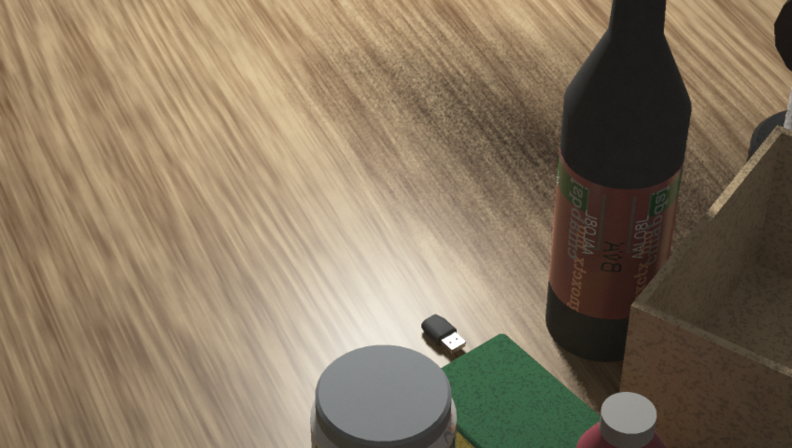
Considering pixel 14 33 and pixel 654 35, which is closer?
pixel 654 35

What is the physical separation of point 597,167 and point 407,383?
18.0 centimetres

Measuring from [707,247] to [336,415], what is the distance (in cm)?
27.7

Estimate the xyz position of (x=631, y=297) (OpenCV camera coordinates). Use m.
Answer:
(0.149, 0.046, 1.066)

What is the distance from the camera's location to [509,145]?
1269 mm

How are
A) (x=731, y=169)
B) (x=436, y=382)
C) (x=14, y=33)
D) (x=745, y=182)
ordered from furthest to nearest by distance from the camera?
(x=14, y=33)
(x=731, y=169)
(x=745, y=182)
(x=436, y=382)

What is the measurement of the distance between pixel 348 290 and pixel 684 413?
263 millimetres

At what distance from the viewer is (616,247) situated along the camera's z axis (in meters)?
1.035

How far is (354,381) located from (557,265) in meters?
0.206

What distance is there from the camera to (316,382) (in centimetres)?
109.1

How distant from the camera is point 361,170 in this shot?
1.247 m

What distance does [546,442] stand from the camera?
1007 millimetres

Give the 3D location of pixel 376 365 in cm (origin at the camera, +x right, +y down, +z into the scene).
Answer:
(-1.1, 7.9, 93.6)

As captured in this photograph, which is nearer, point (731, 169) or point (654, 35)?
point (654, 35)

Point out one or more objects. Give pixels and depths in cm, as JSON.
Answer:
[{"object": "plug", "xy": [443, 333], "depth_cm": 110.8}]

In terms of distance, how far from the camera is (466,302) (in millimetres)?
1145

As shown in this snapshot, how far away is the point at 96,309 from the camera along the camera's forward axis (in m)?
1.140

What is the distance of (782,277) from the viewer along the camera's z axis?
1158 mm
